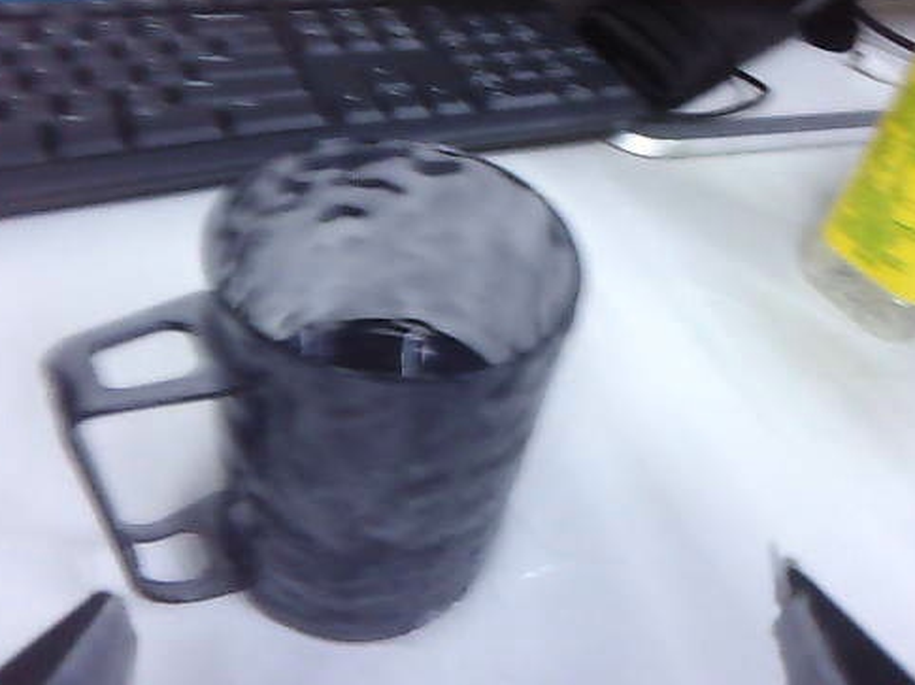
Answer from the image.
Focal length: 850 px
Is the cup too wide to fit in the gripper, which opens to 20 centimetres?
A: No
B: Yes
A
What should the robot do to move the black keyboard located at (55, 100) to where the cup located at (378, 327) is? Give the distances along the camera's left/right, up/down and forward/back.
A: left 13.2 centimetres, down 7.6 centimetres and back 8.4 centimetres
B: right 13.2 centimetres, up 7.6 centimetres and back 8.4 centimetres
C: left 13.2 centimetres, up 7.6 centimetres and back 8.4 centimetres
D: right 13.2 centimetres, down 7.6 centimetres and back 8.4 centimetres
D
